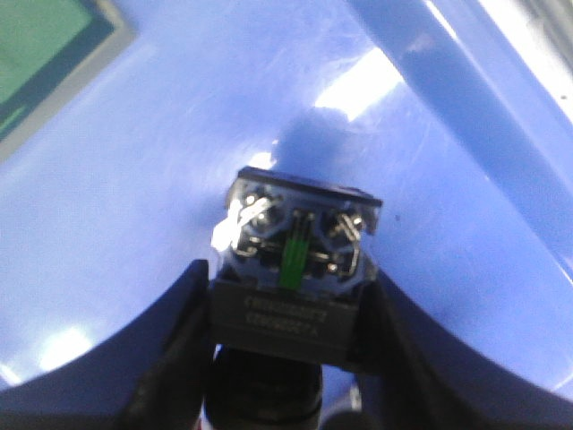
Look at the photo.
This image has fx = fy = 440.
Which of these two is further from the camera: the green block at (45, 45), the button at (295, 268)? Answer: The green block.
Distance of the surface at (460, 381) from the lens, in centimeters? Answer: Approximately 6.9cm.
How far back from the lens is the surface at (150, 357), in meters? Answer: Approximately 0.072m.
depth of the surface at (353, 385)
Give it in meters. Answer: Approximately 0.184m.
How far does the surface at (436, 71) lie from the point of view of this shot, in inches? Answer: Approximately 5.9in.
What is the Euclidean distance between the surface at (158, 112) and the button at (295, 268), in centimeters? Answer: Approximately 9.9cm.
